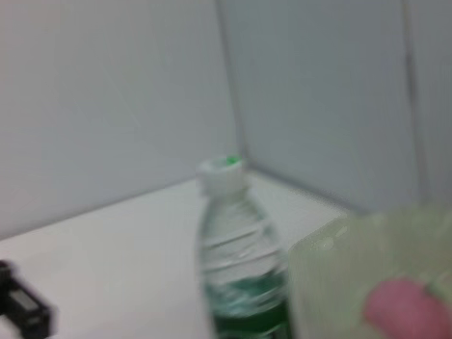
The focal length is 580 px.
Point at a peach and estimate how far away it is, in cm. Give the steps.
Location: (405, 310)
Edge pixels: (363, 310), (451, 310)
Apparent size = 451 − 363 = 88 px
Actual size ≈ 5.9 cm
Depth = focal length × actual size ÷ apparent size = 580 × 5.9 ÷ 88 = 38.9 cm
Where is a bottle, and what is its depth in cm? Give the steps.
Location: (236, 257)
Edge pixels: (198, 256), (283, 247)
Apparent size = √((283 − 198)² + (256 − 247)²) = 85 px
Actual size ≈ 5.7 cm
Depth = focal length × actual size ÷ apparent size = 580 × 5.7 ÷ 85 = 38.9 cm
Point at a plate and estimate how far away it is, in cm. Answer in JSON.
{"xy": [352, 257], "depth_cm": 53.5}
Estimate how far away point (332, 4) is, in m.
0.637
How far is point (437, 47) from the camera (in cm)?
52.3
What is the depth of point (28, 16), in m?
0.766
